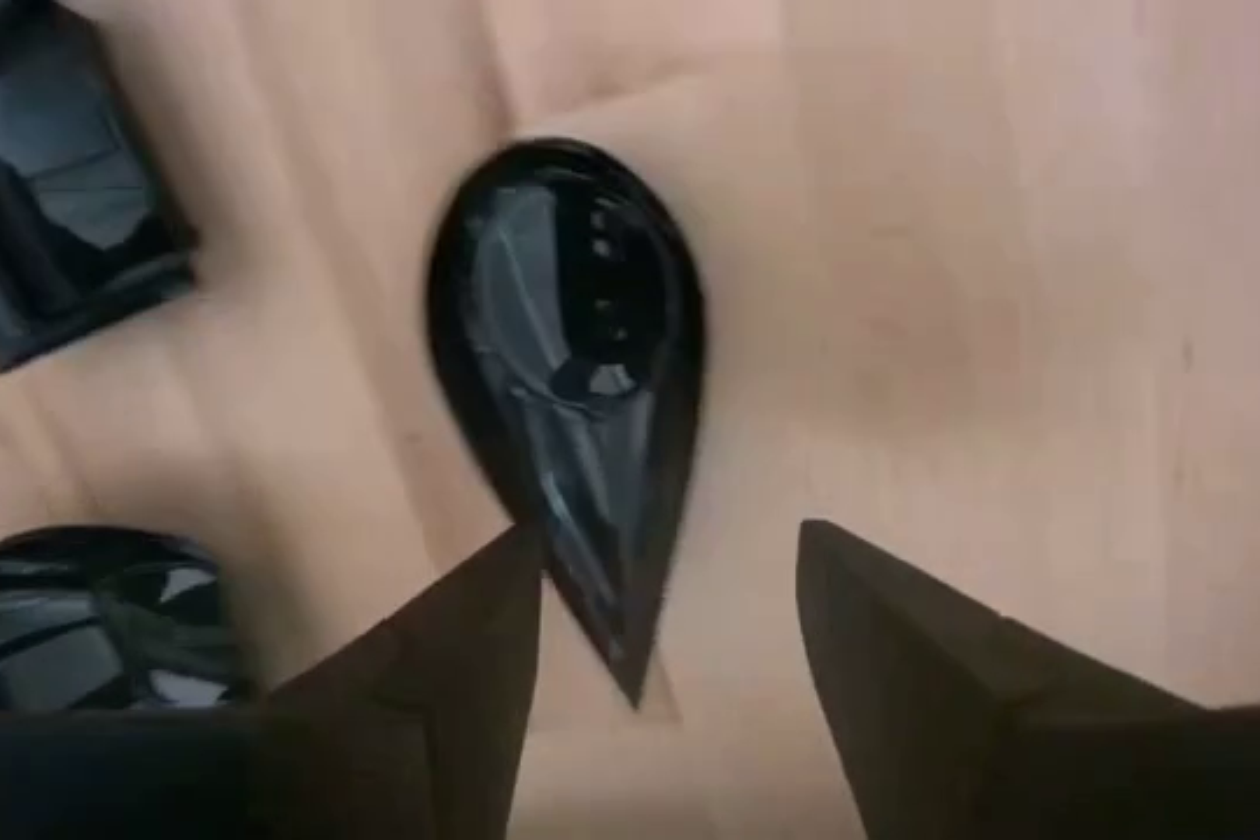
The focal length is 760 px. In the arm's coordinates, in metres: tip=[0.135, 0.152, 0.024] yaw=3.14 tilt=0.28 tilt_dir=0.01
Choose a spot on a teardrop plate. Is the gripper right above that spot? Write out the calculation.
Teardrop plate: pixel (570, 383)
Spot straight below the gripper: (713, 463)
Offset right in the image: about -0.022 m
Offset up in the image: about 0.018 m
Image right, in the arm's axes = (cos(yaw), sin(yaw)) = (cos(3.14), sin(3.14)) = (-1.000, 0.002)
Image up, in the arm's axes = (-sin(yaw), cos(yaw)) = (-0.002, -1.000)
Move = offset right * image right + offset up * image up = -0.022 * (-1.000, 0.002) + 0.018 * (-0.002, -1.000) = (0.022, -0.018) m
New position = tip + move = (0.135, 0.152) + (0.022, -0.018) = (0.157, 0.134) m
Length of the move = sqrt(0.022^2 + (-0.018)^2) = 0.028 m
Lined up (within 0.02 m)? 0.028 >= 0.02, so no
